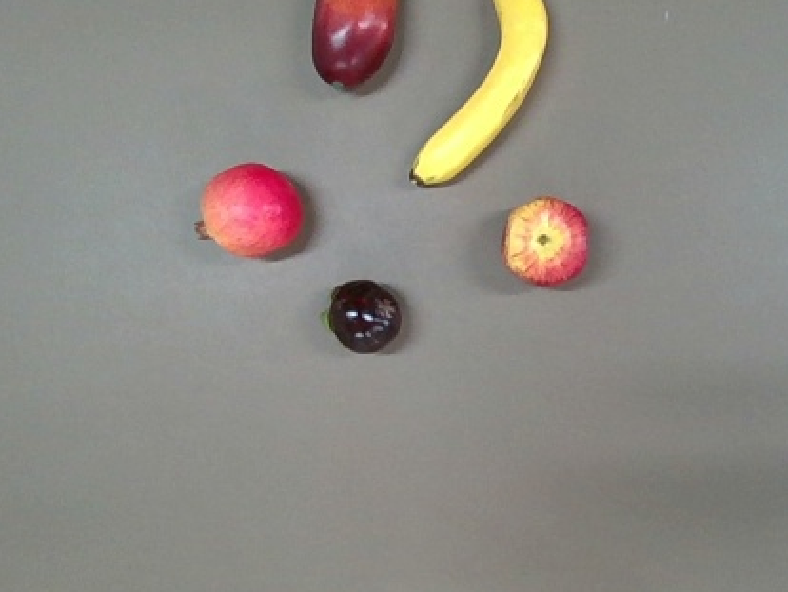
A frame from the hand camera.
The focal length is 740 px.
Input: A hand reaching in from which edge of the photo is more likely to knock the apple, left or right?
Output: Right
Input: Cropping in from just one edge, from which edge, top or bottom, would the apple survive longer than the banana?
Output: Top
